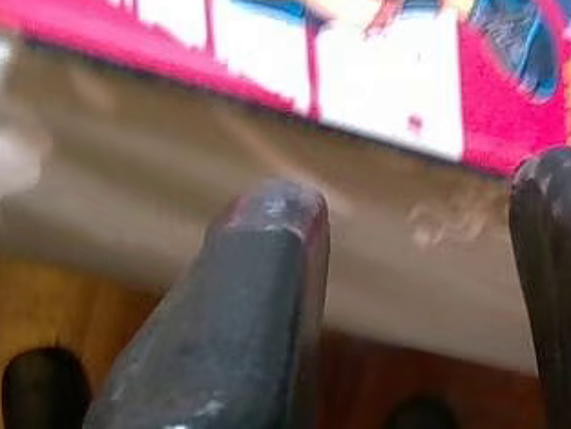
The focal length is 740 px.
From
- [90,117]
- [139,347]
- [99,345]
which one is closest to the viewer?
[139,347]

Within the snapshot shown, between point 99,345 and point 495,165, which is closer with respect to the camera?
point 495,165

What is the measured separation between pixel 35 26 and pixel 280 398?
22.1 cm

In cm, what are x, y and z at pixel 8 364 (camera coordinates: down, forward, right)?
(14.2, 71.8, -25.8)

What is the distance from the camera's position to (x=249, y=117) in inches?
9.61

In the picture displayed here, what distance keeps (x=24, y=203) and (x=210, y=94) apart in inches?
3.46

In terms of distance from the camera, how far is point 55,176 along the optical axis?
274 millimetres

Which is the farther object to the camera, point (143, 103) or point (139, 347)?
point (143, 103)

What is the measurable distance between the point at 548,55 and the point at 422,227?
67 mm

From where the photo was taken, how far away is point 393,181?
235 millimetres

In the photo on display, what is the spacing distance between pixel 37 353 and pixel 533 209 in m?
0.685

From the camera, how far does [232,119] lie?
24.6 cm

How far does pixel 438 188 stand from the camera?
0.758 ft

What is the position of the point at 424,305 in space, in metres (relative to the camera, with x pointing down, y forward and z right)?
(0.032, 0.248, 0.048)

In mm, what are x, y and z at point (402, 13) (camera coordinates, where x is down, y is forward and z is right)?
(-63, 232, 37)

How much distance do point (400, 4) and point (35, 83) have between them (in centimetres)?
12.4

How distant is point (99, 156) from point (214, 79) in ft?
0.170

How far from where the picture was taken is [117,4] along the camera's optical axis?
251 mm

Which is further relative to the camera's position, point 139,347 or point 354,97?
point 354,97

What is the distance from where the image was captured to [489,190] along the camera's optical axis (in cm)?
22.7

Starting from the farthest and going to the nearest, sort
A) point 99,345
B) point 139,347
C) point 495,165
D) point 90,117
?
point 99,345, point 90,117, point 495,165, point 139,347

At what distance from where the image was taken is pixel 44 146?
0.269 meters

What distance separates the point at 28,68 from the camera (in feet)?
0.858
